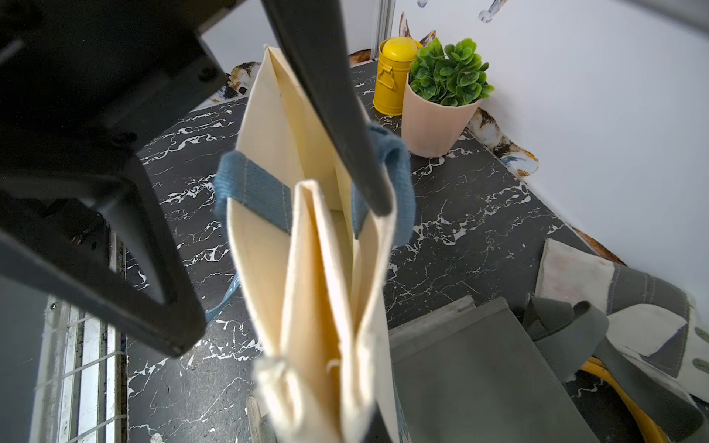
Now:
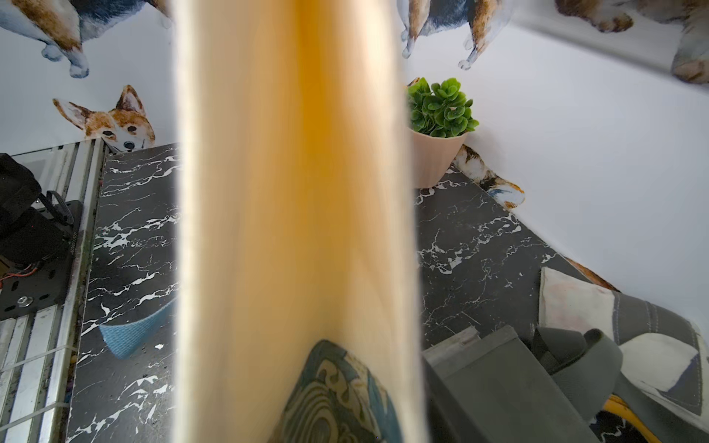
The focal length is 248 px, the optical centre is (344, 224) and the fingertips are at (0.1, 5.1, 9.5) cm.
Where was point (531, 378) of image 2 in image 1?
[515, 344]
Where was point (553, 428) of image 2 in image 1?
[530, 385]
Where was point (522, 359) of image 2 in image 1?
[510, 327]
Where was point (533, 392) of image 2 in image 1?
[516, 355]
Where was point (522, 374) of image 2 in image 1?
[508, 340]
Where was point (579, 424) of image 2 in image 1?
[553, 383]
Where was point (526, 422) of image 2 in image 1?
[507, 379]
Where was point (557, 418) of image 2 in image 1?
[535, 377]
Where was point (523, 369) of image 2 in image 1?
[509, 336]
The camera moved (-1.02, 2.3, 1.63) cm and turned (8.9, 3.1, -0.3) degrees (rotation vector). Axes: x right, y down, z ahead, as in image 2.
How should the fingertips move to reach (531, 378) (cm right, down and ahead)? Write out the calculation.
Same point in image 1: (515, 344)
Lens distortion: small
Without the rotation = (515, 344) rotated by (-8.9, -3.1, 0.3) degrees = (510, 391)
Disparity in x = 510 − 531 = -21 px
Pixels from centre = 510 − 344 = 166 px
Depth = (focal length × move right − pixels from centre × move ahead) ÷ disparity = (248 × (-1.02) − 166 × 1.63) ÷ (-21) = (-252.96 − 270.58) ÷ (-21) = -523.54 ÷ (-21) = 24.9 cm
Right of the camera ≈ 18.8 cm
Down from the camera ≈ 14.4 cm
Offset = (right, down, depth) − fingertips = (18.8, 14.4, 24.9) − (0.1, 5.1, 9.5) = (18.7, 9.3, 15.4) cm
Between the fingers? no
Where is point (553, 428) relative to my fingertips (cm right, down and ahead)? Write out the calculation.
Same point in image 1: (530, 385)
Lens distortion: small, but non-square pixels can throw off triangulation
Estimated depth ≈ 22.1 cm
Right of the camera ≈ 18.7 cm
Down from the camera ≈ 17.0 cm
Offset = (right, down, depth) − fingertips = (18.7, 17.0, 22.1) − (0.1, 5.1, 9.5) = (18.6, 11.9, 12.6) cm
Between the fingers? no
